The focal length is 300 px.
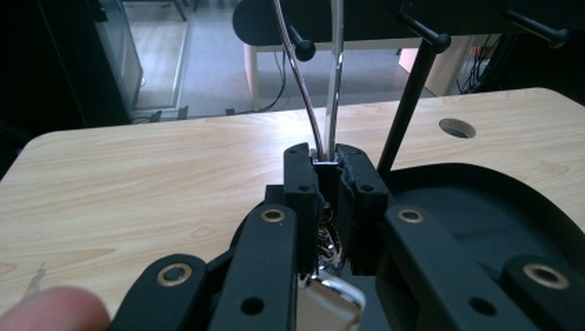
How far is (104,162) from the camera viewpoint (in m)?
0.334

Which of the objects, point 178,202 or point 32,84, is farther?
point 32,84

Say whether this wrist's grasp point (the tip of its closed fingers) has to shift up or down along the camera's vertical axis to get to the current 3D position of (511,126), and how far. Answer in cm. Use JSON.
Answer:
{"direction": "up", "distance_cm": 6.6}

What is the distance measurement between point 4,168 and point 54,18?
587 mm

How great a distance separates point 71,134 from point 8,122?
3.442 ft

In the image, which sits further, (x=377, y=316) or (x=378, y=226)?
(x=377, y=316)

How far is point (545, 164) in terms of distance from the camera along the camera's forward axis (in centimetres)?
37.2

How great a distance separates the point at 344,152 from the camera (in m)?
0.106

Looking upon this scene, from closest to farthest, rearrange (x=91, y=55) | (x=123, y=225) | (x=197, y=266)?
(x=197, y=266) < (x=123, y=225) < (x=91, y=55)

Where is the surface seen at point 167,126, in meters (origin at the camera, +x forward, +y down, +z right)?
(0.393, -0.052, -0.165)

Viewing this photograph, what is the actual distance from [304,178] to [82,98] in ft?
4.292

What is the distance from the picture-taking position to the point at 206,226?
10.86 inches

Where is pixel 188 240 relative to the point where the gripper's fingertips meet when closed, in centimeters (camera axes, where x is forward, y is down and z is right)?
(15.0, 5.9, -10.2)

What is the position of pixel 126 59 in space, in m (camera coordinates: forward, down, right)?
(1.534, -0.546, -0.859)

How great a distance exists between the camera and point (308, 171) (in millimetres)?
93

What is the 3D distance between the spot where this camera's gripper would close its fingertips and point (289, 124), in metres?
0.301

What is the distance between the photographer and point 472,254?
26.4 centimetres

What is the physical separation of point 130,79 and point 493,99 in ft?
5.433

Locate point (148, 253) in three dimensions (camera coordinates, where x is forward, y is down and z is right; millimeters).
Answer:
(253, 74, -122)

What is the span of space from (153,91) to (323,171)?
6.395ft

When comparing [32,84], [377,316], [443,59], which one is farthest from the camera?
[443,59]

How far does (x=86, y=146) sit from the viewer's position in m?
0.353

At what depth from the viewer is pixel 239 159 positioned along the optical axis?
0.350 m

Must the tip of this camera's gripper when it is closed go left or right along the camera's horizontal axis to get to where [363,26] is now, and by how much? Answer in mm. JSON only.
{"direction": "right", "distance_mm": 30}

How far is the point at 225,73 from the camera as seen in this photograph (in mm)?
2045

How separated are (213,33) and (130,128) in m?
2.573

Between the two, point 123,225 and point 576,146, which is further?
point 576,146
